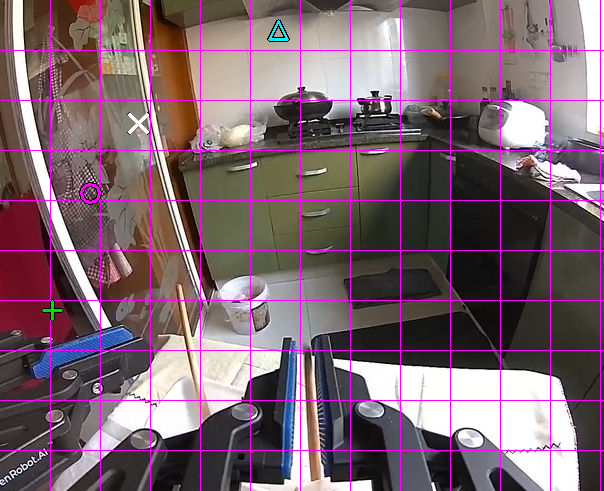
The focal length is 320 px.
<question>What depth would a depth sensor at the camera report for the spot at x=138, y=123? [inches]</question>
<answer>About 44.6 inches.</answer>
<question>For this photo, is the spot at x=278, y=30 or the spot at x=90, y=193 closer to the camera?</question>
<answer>The spot at x=90, y=193.</answer>
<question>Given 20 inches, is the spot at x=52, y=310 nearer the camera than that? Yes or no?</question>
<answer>No.</answer>
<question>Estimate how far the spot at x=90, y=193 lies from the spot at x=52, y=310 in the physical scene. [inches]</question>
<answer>About 20.2 inches.</answer>
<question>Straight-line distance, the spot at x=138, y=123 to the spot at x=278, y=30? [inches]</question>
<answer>About 44.9 inches.</answer>
